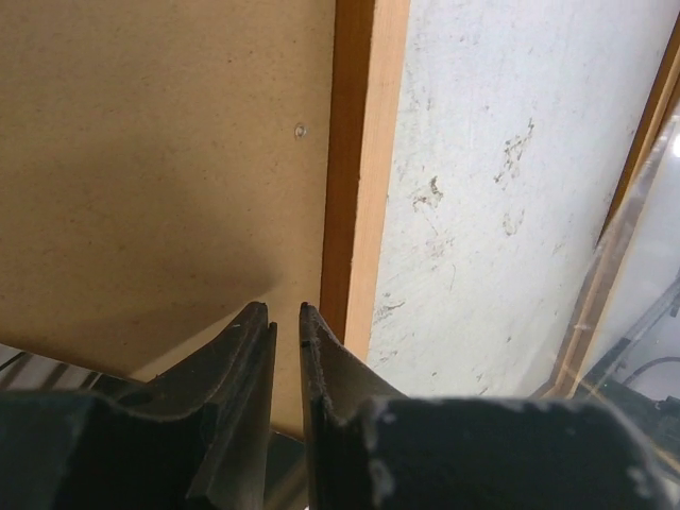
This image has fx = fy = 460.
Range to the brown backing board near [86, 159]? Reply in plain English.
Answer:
Measured from the camera, the brown backing board near [86, 159] is 105 millimetres away.
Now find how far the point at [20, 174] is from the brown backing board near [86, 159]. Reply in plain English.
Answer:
The actual distance between the brown backing board near [86, 159] and the point at [20, 174] is close to 15 millimetres.
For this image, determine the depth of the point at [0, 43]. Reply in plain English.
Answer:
In this image, the depth of the point at [0, 43] is roughly 86 millimetres.
